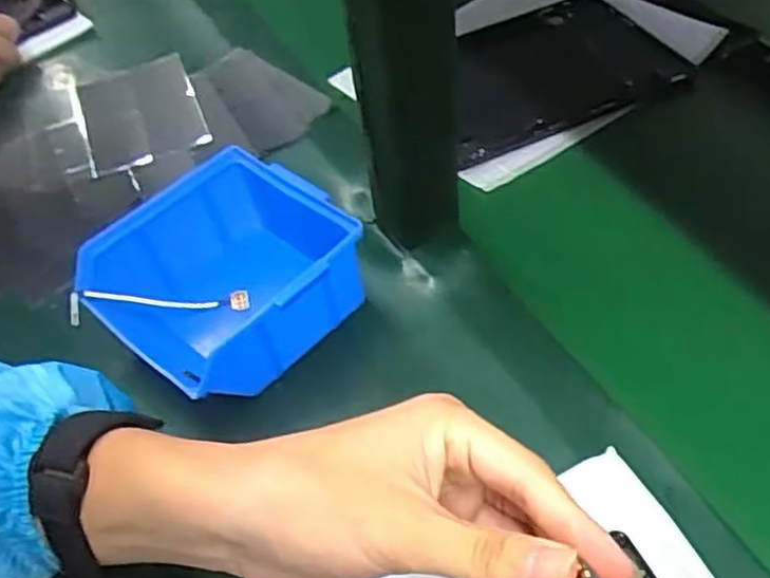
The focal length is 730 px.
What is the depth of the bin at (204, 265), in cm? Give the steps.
Edges: (136, 355), (323, 191)
Physical size ≈ 15.3 cm
Size in pixels = √((323 - 136)² + (355 - 191)²) = 249 px
Distance from the camera = focal length · physical size / size in pixels = 730 · 15.3 / 249 = 44.9 cm
